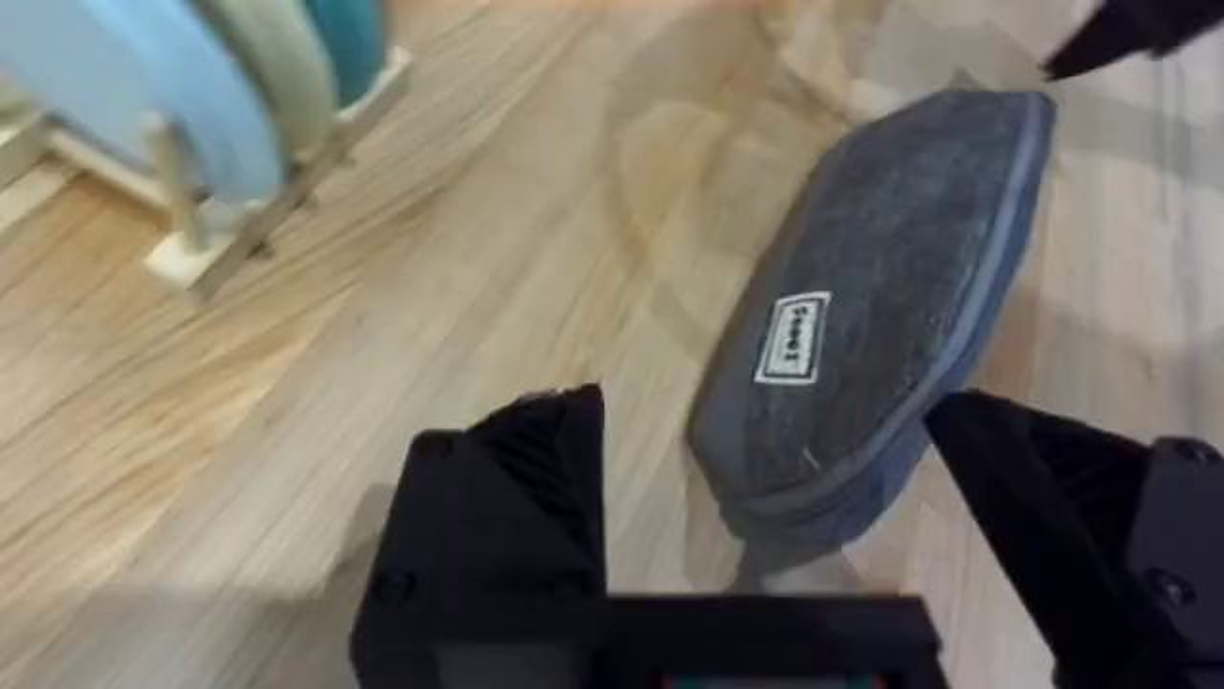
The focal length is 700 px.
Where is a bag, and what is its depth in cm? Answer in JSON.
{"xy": [878, 328], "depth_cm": 21.8}
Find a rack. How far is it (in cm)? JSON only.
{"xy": [215, 261], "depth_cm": 21.4}
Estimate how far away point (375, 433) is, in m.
0.222
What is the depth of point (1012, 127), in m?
0.218
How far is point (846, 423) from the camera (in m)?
0.215
